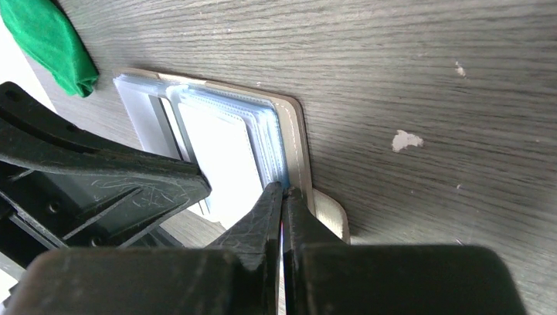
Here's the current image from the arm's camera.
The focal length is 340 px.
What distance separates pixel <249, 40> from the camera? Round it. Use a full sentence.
Seen from the camera, pixel <249, 40> lies at a depth of 13 centimeters.
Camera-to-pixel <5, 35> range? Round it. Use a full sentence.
The depth of pixel <5, 35> is 51 centimeters.
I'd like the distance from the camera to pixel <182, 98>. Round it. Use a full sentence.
Relative to the camera, pixel <182, 98> sits at a depth of 17 centimeters.
